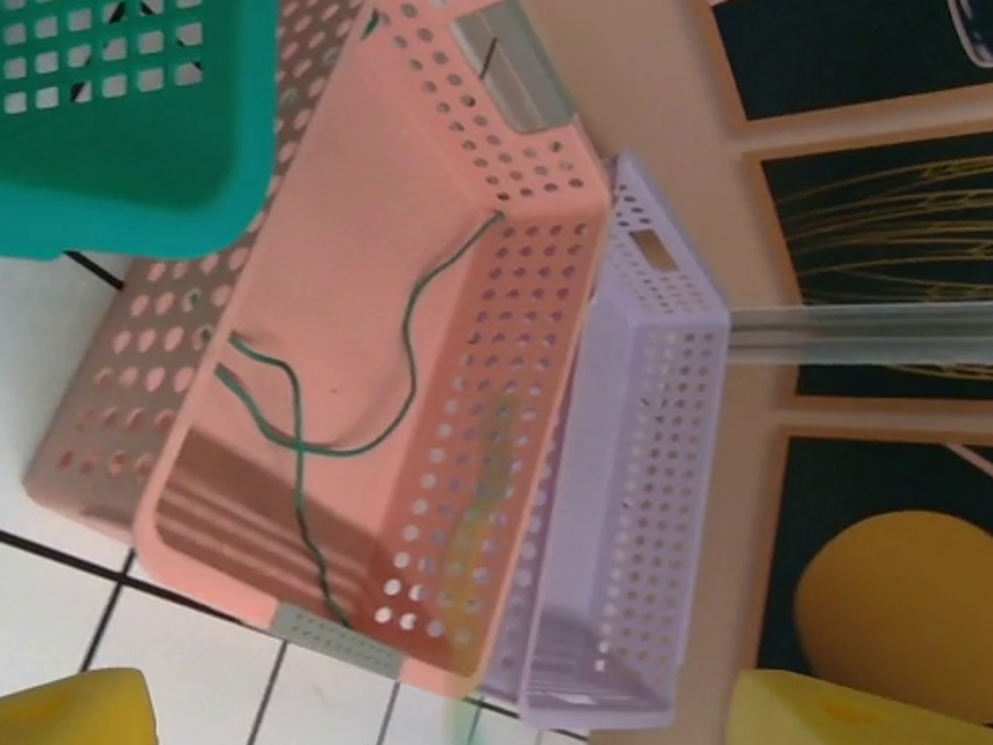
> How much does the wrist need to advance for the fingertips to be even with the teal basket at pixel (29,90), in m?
Approximately 0.193 m.
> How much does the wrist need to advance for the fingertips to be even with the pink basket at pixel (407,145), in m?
Approximately 0.383 m.
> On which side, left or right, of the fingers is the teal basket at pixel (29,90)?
Going by the photo, left.
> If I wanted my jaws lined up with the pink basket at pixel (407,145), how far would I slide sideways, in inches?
0.6 in left, roughly.
